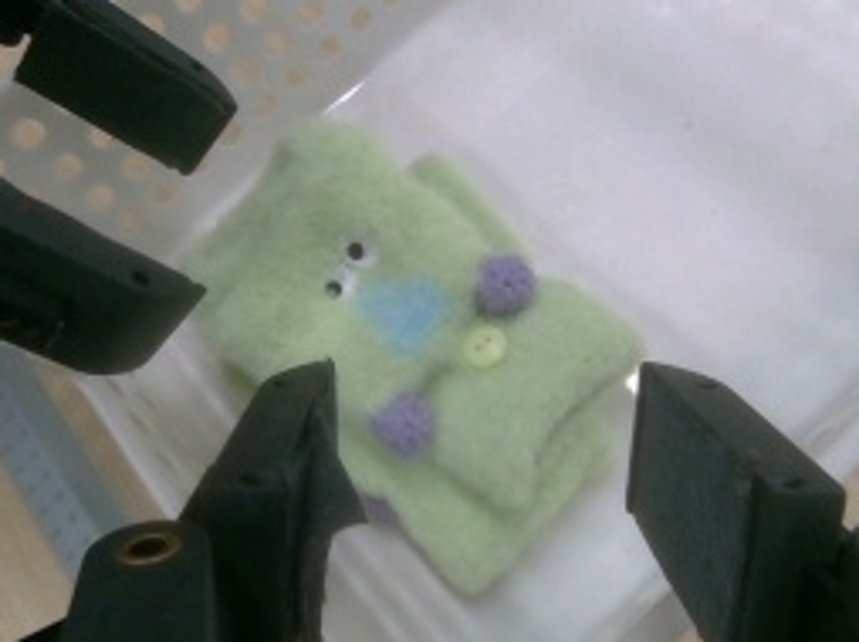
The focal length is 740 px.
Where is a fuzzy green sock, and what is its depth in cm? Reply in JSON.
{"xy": [363, 268], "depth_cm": 19.4}
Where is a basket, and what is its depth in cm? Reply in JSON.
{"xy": [806, 150], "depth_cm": 22.4}
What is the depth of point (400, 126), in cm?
26.3
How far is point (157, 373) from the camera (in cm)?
25.1
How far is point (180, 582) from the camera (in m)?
0.062
